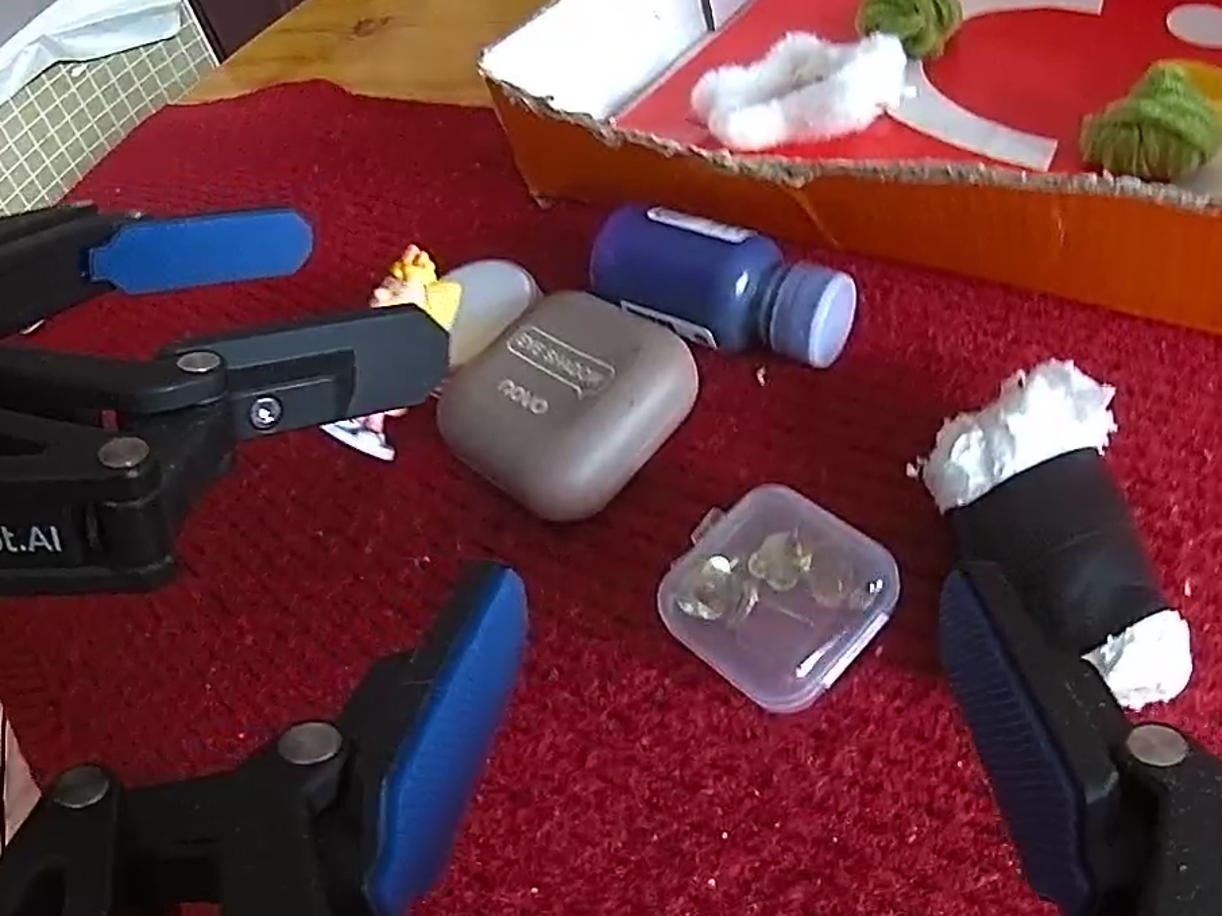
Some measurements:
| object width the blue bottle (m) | 0.03 |
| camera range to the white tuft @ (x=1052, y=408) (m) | 0.14 |
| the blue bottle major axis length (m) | 0.06 |
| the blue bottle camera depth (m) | 0.18 |
